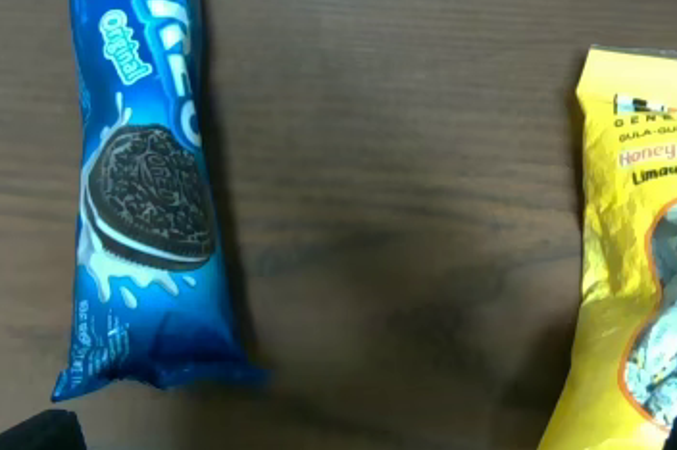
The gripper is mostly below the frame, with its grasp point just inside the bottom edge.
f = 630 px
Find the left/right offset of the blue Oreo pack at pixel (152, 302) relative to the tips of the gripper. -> left: 5.5 centimetres
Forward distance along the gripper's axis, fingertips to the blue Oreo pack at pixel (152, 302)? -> roughly 6.6 centimetres
